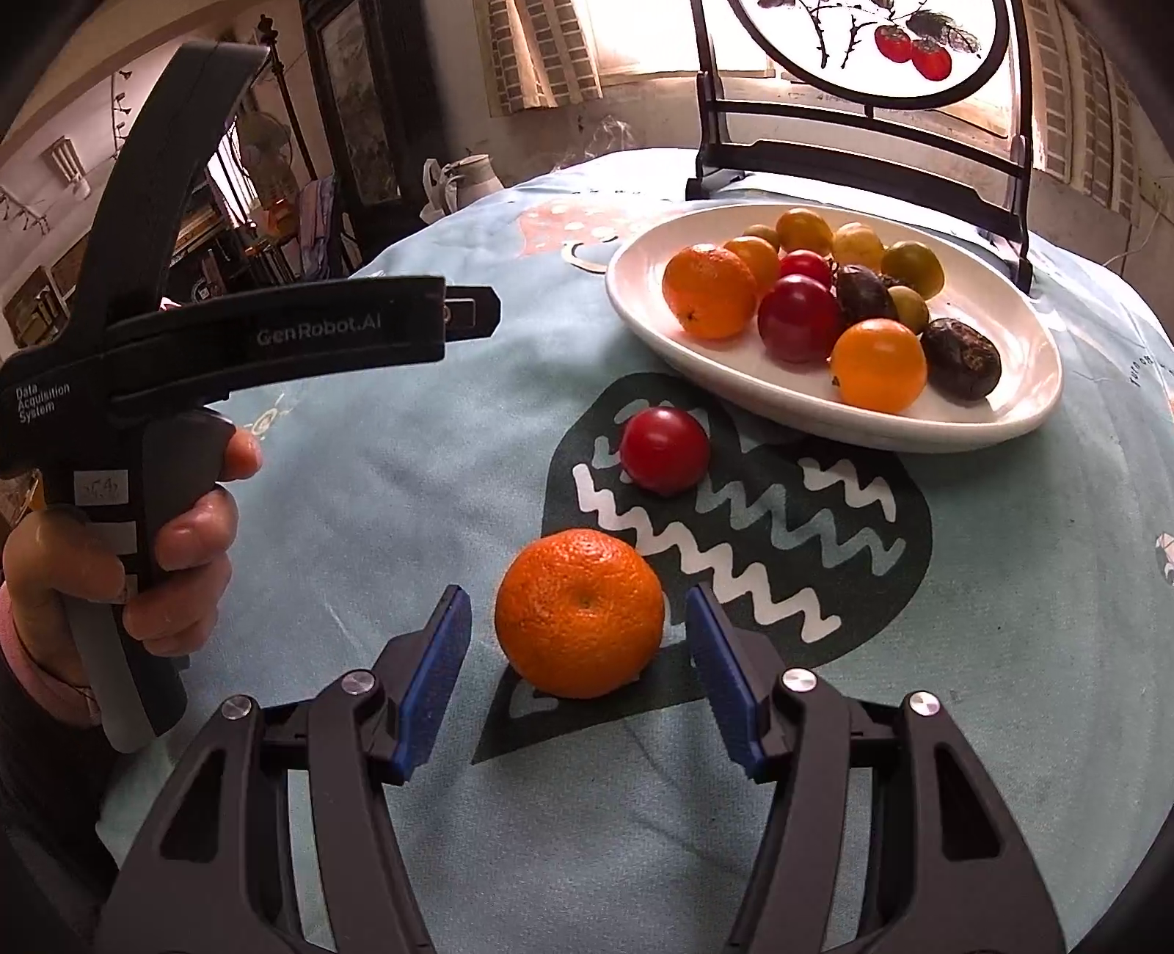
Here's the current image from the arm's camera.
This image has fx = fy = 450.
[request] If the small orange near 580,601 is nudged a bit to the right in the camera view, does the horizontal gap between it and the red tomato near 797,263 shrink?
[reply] yes
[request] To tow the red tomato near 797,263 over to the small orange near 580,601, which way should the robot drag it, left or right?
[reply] left
